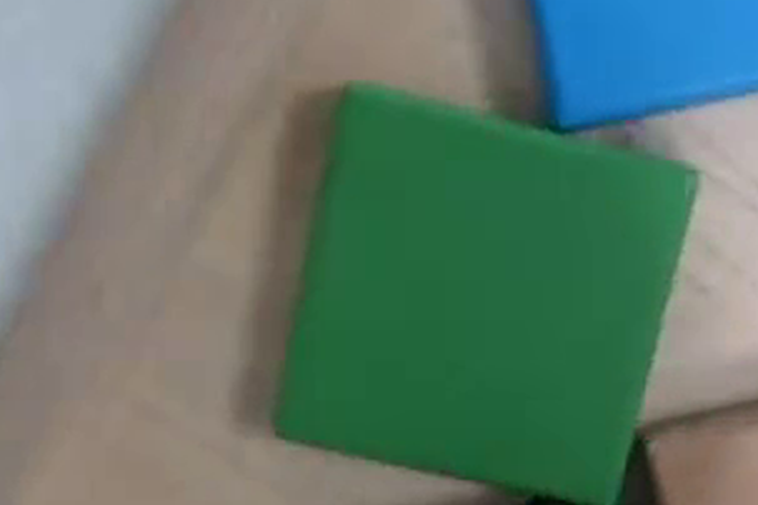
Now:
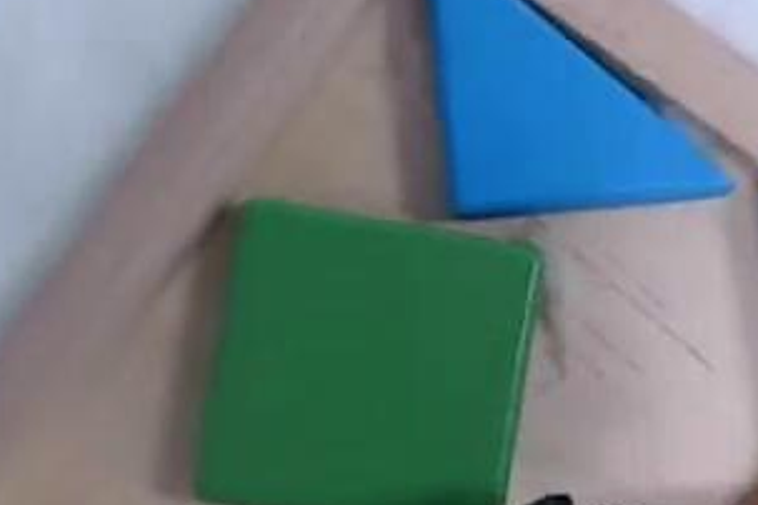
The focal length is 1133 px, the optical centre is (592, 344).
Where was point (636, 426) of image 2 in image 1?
[754, 341]
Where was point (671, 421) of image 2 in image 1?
out of view
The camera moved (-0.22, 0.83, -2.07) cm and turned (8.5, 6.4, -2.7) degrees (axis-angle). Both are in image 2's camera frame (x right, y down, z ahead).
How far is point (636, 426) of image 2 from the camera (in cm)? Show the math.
In image 1: (754, 341)
Lens distortion: small
With the camera's turn undone = (754, 341) rotated by (-8.5, -6.4, 2.7) degrees = (623, 514)
Disparity in y = 514 - 426 = 88 px
Pixels from centre = 514 - 344 = 170 px
Depth = (focal length · move down - pixels from centre · move ahead) / disparity = (1133 · 0.83 - 170 · (-2.07)) / 88 = (940.39 - (-351.9)) / 88 = 1292.29 / 88 = 14.7 cm
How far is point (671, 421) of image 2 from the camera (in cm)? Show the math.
In image 1: out of view, so can't triangulate
Depth ≈ 14.7 cm
